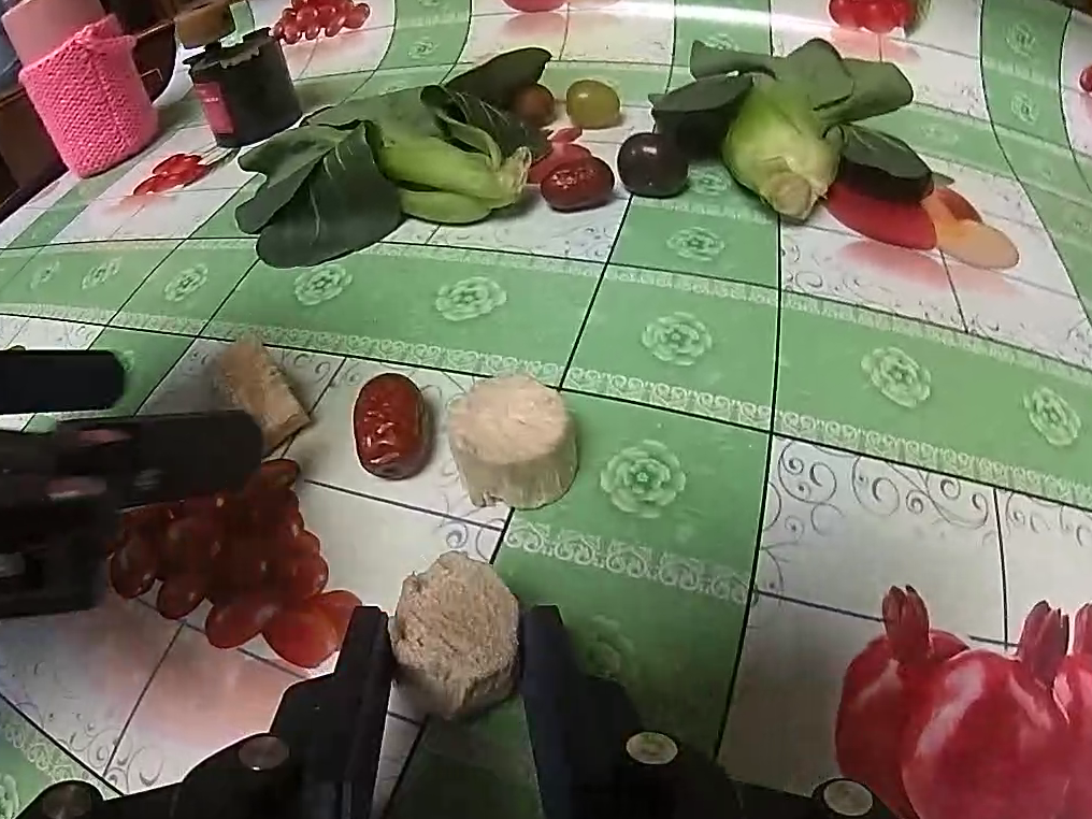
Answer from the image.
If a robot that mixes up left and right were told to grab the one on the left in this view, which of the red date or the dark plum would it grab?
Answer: the dark plum
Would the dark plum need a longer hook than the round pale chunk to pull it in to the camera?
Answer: yes
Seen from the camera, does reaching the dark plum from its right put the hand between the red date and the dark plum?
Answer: no
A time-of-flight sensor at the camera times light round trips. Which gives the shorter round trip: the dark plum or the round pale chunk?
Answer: the round pale chunk
